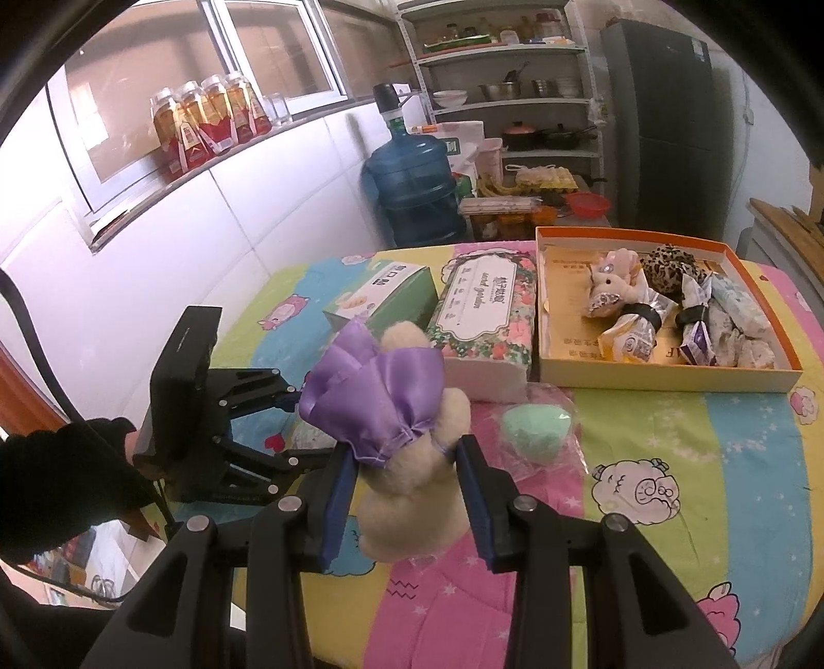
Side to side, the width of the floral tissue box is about eight centimetres.
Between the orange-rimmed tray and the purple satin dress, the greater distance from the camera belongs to the orange-rimmed tray.
